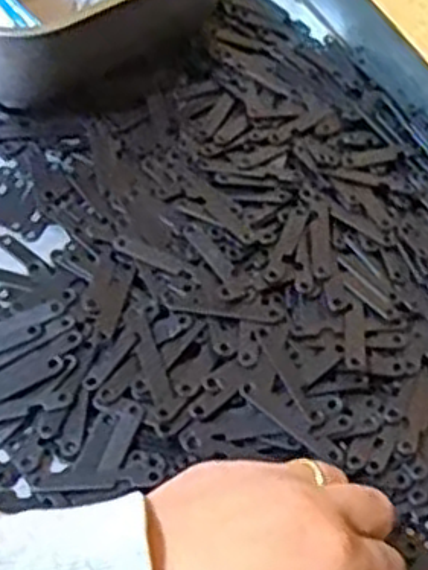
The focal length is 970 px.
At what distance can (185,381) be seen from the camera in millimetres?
406

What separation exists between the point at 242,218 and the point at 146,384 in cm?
10.2

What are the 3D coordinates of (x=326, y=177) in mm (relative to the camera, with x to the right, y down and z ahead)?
(55, -51, 486)

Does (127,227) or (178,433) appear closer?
(178,433)

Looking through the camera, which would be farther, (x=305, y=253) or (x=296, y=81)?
(x=296, y=81)

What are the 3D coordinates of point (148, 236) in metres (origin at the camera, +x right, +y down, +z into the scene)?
(-0.030, -0.022, 0.458)

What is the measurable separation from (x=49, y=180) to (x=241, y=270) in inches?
4.49

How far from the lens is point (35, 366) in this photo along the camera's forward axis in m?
0.406

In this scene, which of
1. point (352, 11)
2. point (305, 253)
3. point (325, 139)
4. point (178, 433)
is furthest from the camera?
point (352, 11)

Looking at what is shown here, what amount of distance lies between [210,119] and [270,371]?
16.5 cm

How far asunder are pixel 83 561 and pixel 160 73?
332 millimetres

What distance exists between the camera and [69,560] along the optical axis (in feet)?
0.918

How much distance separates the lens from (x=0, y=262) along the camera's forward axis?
1.495 ft

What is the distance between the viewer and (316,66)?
56.2cm

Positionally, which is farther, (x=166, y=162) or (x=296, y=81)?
(x=296, y=81)

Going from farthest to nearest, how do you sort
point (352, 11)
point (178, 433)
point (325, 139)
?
1. point (352, 11)
2. point (325, 139)
3. point (178, 433)

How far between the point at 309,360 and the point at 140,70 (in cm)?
20.8

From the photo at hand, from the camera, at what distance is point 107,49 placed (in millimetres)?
527

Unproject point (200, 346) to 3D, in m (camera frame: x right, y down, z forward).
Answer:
(-0.006, 0.027, 0.418)

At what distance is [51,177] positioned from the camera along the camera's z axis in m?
0.493

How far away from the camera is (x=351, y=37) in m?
0.588

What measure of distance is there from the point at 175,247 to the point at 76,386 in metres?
0.087

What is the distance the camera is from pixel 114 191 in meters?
0.479
